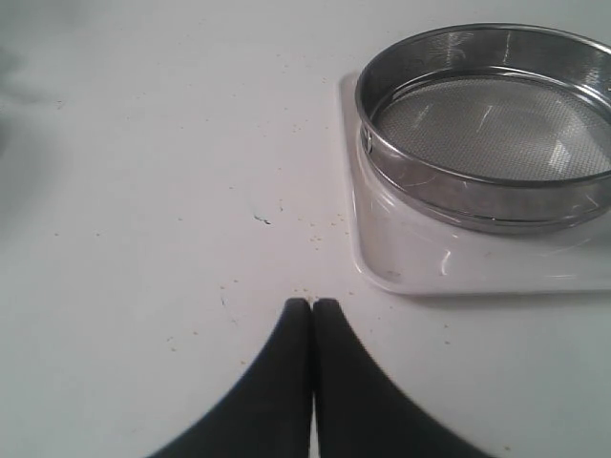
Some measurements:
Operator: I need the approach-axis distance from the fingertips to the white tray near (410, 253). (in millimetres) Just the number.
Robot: 169
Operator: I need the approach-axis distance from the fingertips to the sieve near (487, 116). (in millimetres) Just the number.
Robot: 293
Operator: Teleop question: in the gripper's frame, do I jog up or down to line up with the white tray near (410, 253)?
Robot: down
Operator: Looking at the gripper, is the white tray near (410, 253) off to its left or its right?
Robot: right
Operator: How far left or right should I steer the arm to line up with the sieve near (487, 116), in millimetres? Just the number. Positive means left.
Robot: -150
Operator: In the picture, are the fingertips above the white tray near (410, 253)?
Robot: no
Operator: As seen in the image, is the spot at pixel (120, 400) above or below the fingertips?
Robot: below
